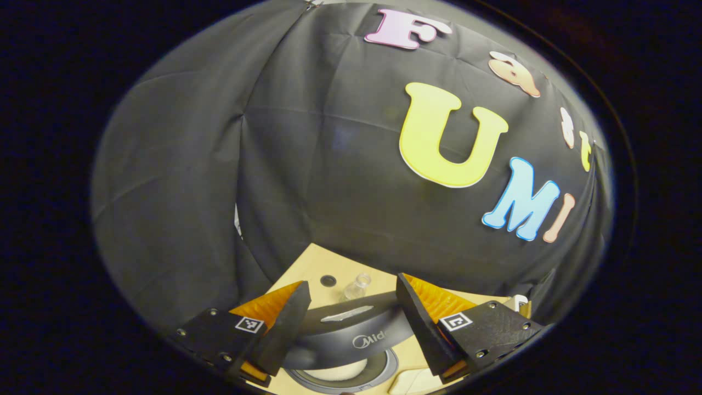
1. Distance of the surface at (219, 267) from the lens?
627 mm
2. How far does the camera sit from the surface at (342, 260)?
697 mm
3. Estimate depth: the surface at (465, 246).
597 mm
